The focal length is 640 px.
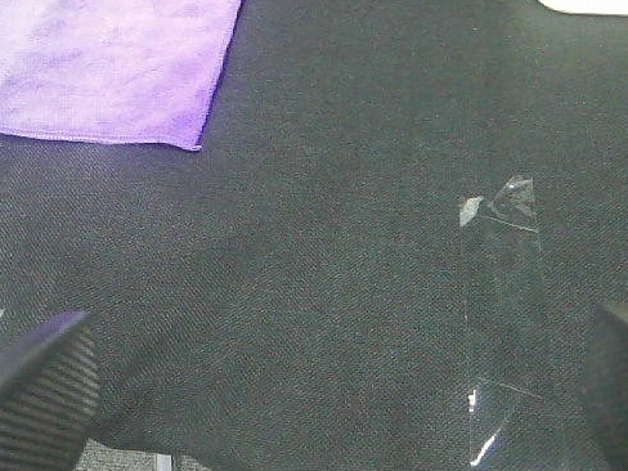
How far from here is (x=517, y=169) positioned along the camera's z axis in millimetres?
380

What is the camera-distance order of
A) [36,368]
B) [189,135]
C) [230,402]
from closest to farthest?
[36,368], [230,402], [189,135]

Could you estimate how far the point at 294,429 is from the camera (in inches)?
12.49

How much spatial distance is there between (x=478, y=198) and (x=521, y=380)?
10.5cm

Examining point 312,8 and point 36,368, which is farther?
point 312,8

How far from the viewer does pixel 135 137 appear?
0.404 meters

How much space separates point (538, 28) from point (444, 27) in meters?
0.065

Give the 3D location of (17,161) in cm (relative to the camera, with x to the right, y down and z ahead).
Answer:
(-18.0, -4.5, 39.9)

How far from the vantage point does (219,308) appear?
0.348 m

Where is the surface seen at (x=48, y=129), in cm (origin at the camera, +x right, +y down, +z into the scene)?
(-16.7, -6.7, 41.0)

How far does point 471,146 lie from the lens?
15.34 inches

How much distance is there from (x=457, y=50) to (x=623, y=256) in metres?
0.173

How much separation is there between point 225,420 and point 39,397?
221 millimetres

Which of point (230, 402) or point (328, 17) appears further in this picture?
point (328, 17)

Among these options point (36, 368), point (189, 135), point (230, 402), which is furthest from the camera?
point (189, 135)

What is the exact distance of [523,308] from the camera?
34.0cm

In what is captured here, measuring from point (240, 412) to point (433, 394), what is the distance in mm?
94

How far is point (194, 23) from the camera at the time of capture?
0.449m

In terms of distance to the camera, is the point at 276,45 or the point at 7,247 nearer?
the point at 7,247

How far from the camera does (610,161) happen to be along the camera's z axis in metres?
0.380

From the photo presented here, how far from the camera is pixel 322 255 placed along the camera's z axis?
1.179 ft

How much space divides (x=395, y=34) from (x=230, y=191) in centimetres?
16.5

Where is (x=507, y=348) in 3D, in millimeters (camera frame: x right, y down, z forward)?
(98, 57, 330)
